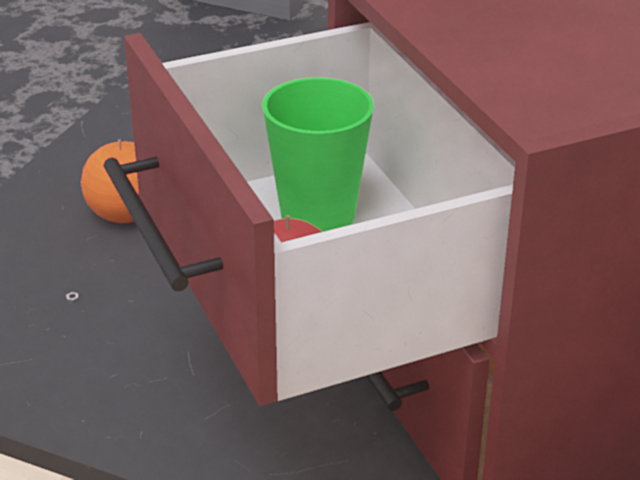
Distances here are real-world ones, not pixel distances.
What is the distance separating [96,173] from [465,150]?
17.78 inches

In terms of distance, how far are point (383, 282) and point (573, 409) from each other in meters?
0.195

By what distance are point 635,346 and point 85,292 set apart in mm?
502

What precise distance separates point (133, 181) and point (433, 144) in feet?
1.252

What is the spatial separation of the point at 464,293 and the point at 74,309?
442mm

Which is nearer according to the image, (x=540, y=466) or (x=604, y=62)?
(x=604, y=62)

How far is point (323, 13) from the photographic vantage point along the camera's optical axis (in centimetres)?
327.2

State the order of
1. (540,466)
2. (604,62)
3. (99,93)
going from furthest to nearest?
1. (99,93)
2. (540,466)
3. (604,62)

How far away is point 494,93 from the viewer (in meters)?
0.817

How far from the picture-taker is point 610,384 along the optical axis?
0.909m

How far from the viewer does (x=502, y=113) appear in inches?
31.40

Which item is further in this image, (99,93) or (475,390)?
(99,93)

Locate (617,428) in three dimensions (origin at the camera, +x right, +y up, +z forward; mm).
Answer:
(210, -133, 940)

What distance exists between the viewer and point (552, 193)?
2.575 ft

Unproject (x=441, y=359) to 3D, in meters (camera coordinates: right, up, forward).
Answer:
(0.084, -0.082, 0.917)

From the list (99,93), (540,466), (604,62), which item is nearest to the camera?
(604,62)

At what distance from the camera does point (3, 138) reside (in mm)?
2791

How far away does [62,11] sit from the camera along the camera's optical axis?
3.277 metres

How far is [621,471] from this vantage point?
97.1 cm

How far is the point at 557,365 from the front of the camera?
2.869 feet

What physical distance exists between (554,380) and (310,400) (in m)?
0.244

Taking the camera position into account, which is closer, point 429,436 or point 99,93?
point 429,436

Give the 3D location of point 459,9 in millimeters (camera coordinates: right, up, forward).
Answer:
(96, 158, 912)
